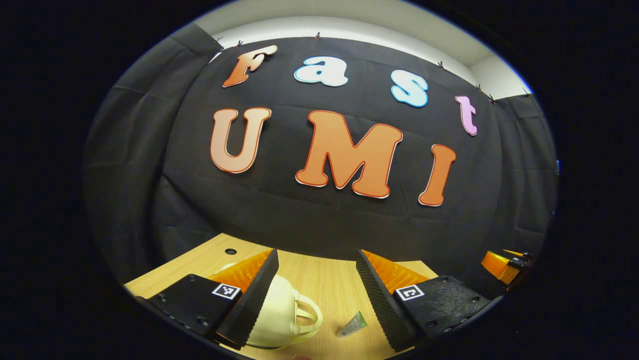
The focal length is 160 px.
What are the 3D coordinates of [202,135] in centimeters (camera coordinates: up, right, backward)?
(21.8, -47.6, -49.8)

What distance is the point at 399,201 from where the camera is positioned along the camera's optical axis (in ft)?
1.729

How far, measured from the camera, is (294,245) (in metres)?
0.596

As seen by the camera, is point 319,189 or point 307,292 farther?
point 319,189

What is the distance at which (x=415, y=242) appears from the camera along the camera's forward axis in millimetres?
570

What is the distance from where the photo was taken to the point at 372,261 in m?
0.109

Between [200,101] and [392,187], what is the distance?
2.886ft

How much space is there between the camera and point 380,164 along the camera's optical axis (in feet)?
1.614

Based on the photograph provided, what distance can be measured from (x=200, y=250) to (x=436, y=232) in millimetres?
967

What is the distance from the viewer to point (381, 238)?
0.569 metres

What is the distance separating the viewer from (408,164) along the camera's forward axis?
490mm

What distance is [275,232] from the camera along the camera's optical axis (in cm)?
58.7

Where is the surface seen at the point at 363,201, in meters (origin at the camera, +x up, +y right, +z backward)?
(-0.074, 0.151, -0.534)

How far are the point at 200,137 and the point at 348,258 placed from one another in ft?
2.772

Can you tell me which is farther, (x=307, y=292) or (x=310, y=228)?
(x=310, y=228)

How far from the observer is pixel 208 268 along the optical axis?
0.324 meters

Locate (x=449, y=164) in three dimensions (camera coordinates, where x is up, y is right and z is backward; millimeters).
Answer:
(84, 519, -478)

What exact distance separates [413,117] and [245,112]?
1.934ft

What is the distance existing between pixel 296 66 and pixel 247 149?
0.389 metres

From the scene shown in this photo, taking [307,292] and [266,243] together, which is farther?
[266,243]

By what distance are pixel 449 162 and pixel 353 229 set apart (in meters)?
0.495
